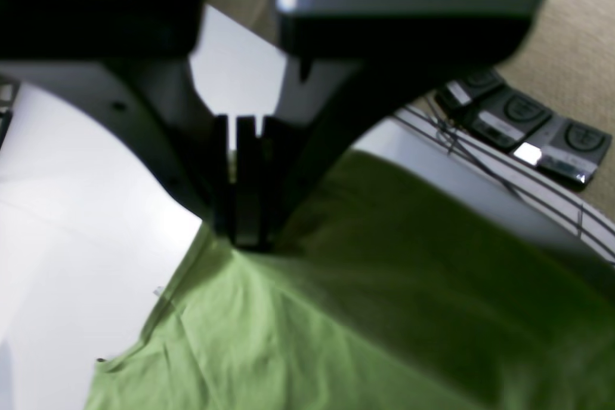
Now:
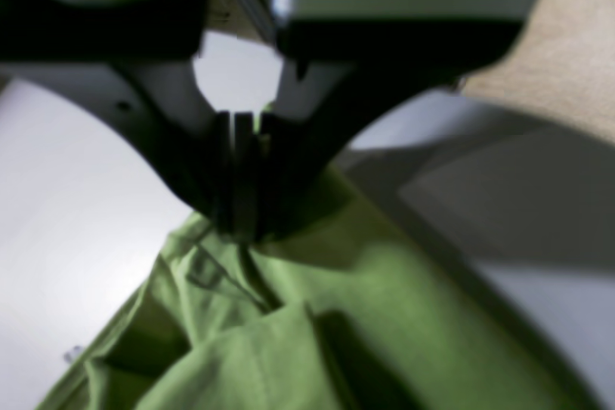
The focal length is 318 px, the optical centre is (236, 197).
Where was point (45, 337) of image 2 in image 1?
[162, 256]
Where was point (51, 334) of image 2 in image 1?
[165, 255]
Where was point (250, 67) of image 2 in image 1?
[267, 69]
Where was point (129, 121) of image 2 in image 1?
on the gripper
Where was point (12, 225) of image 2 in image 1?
[107, 182]
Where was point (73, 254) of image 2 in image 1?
[164, 207]
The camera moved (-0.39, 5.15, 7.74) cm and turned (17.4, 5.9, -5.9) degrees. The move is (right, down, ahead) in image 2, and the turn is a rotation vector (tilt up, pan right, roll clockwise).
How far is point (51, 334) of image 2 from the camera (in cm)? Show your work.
Same point in image 1: (165, 255)
Lens distortion: small
With the camera's turn undone = (165, 255) rotated by (-17.4, -5.9, 5.9) degrees = (108, 357)
Disparity in x = 108 - 51 = 57 px
Pixels from centre = 108 - 236 = -128 px
Depth = (focal length · move right - pixels from centre · move ahead) / disparity = (318 · (-0.39) - (-128) · 7.74) / 57 = (-124.02 - (-990.72)) / 57 = 866.7 / 57 = 15.2 cm
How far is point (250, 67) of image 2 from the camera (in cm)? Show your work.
Same point in image 1: (267, 69)
Lens distortion: small
With the camera's turn undone = (267, 69) rotated by (-17.4, -5.9, 5.9) degrees = (240, 174)
Disparity in y = 174 - 67 = 107 px
Pixels from centre = 174 - 197 = -23 px
Depth = (focal length · move down - pixels from centre · move ahead) / disparity = (318 · 5.15 - (-23) · 7.74) / 107 = (1637.7 - (-178.02)) / 107 = 1815.72 / 107 = 17.0 cm
